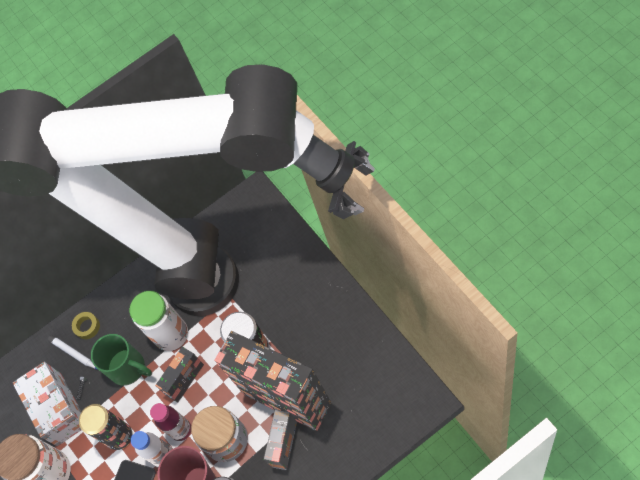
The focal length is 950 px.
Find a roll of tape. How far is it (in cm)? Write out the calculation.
Position in the image: (81, 319)
Edges: (76, 334), (94, 317)
Size in the image = sqrt((94 - 76)**2 + (334 - 317)**2) = 25 px
Physical size ~ 4.7 cm
Distance = focal length * physical size / size in the image = 950 * 4.7 / 25 = 178.6 cm
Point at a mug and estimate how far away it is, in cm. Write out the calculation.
Position in the image: (114, 356)
Edges: (97, 340), (137, 379)
Size in the image = sqrt((137 - 97)**2 + (379 - 340)**2) = 56 px
Physical size ~ 10.6 cm
Distance = focal length * physical size / size in the image = 950 * 10.6 / 56 = 179.8 cm
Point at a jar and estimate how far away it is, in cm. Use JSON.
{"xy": [31, 459], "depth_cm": 161.2}
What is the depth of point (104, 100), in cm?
184.0
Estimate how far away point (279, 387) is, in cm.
151.9
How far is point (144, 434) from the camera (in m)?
1.614
